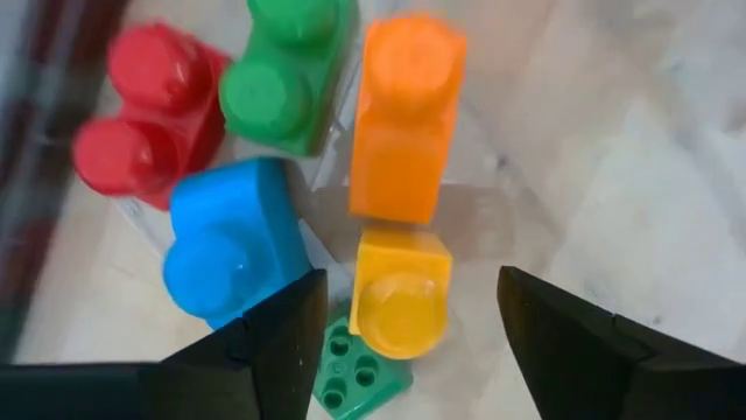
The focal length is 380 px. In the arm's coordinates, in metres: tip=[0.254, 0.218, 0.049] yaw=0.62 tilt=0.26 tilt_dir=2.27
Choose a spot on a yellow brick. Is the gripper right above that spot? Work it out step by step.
Yellow brick: at (402, 270)
Spot straight below the gripper: (410, 279)
Offset right in the picture ≈ -0.002 m
Offset up in the picture ≈ 0.003 m
Picture right, in the arm's axes = (cos(yaw), sin(yaw)) = (cos(0.62), sin(0.62)) = (0.814, 0.581)
Picture up, in the arm's axes = (-sin(yaw), cos(yaw)) = (-0.581, 0.814)
Move = offset right * picture right + offset up * picture up = -0.002 * (0.814, 0.581) + 0.003 * (-0.581, 0.814) = (-0.003, 0.001) m
New position = tip + move = (0.254, 0.218) + (-0.003, 0.001) = (0.251, 0.219) m
Length of the move = sqrt((-0.003)^2 + 0.001^2) = 0.003 m
Lined up (within 0.02 m)? 0.003 < 0.02, so yes
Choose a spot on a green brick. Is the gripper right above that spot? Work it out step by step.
Green brick: at (278, 85)
Spot straight below the gripper: (410, 279)
Offset right in the picture ≈ -0.039 m
Offset up in the picture ≈ 0.057 m
Picture right, in the arm's axes = (cos(yaw), sin(yaw)) = (cos(0.62), sin(0.62)) = (0.814, 0.581)
Picture up, in the arm's axes = (-sin(yaw), cos(yaw)) = (-0.581, 0.814)
Move = offset right * picture right + offset up * picture up = -0.039 * (0.814, 0.581) + 0.057 * (-0.581, 0.814) = (-0.065, 0.024) m
New position = tip + move = (0.254, 0.218) + (-0.065, 0.024) = (0.189, 0.242) m
Length of the move = sqrt((-0.065)^2 + 0.024^2) = 0.069 m
Lined up (within 0.02 m)? 0.069 >= 0.02, so no
